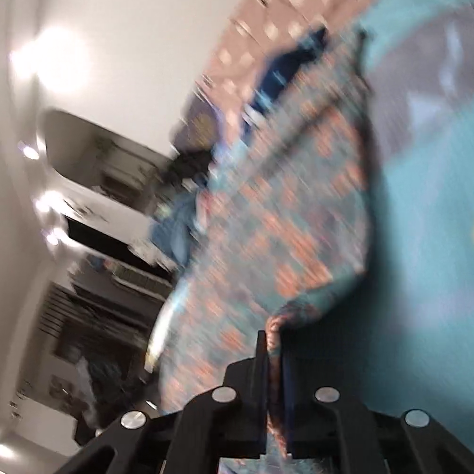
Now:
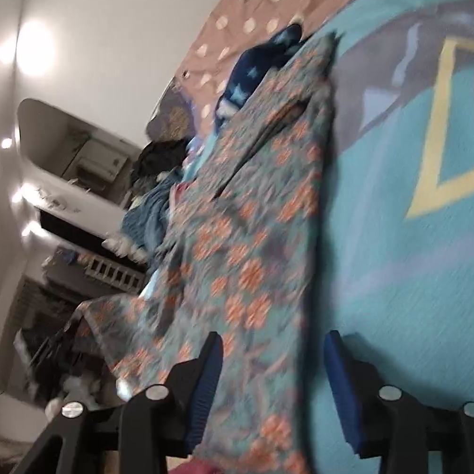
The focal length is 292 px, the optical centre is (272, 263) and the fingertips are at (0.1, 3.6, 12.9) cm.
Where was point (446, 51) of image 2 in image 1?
out of view
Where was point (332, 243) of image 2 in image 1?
[391, 263]
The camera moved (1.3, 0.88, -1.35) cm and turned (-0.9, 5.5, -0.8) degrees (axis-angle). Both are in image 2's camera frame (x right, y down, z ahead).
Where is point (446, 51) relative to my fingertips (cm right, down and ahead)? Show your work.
Same point in image 1: out of view, so can't triangulate
Depth by eye ≈ 12.4 cm
Right of the camera ≈ 11.3 cm
Down from the camera ≈ -13.7 cm
Offset = (right, down, depth) − fingertips = (11.3, -13.7, 12.4) − (0.1, 3.6, 12.9) = (11.2, -17.3, -0.5) cm
Between the fingers? no
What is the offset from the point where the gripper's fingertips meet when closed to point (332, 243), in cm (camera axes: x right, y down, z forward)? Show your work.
Same point in image 1: (391, 263)
Lens distortion: too large to triangulate
Depth by eye ≈ 15.2 cm
Right of the camera = (x − centre x) × depth ÷ focal length = (332 − 272) × 15.2 ÷ 292 = 3.1 cm
Down from the camera = (y − centre y) × depth ÷ focal length = (243 − 263) × 15.2 ÷ 292 = -1.0 cm
Offset = (right, down, depth) − fingertips = (3.1, -1.0, 15.2) − (0.1, 3.6, 12.9) = (3.0, -4.6, 2.3) cm
Between the fingers? no
